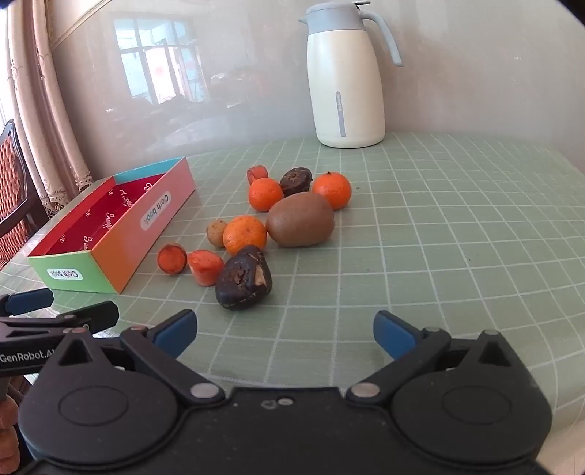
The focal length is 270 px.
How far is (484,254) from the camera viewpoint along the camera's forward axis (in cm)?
18.9

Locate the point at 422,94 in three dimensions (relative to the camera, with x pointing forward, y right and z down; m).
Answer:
(0.430, 0.269, -0.311)

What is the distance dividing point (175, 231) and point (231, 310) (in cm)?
16.3

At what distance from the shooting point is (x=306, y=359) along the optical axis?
0.15 m

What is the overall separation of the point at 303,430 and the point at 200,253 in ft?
0.65

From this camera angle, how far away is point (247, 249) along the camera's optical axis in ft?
0.65

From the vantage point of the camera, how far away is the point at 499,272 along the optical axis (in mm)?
171

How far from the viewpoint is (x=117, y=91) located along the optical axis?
20.76 inches

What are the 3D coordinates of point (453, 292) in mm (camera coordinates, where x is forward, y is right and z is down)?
(169, 119, 31)

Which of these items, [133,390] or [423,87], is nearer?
[133,390]

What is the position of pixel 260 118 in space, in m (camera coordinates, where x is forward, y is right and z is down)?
(0.538, -0.058, -0.284)

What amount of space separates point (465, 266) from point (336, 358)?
129 mm

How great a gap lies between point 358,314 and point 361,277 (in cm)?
3.5

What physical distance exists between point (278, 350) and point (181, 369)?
0.11 meters

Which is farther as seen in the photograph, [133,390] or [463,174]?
[463,174]

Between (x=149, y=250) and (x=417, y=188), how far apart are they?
0.32 meters

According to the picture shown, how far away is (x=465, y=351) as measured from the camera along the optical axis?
0.238 feet

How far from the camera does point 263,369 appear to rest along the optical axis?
0.15 metres

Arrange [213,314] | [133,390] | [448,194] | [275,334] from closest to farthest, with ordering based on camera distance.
[133,390] < [275,334] < [213,314] < [448,194]

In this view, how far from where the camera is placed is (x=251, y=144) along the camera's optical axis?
0.58 m

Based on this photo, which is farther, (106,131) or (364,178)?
(106,131)

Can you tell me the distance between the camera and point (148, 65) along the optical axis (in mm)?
482

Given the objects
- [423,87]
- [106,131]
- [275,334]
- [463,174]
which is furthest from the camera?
[106,131]
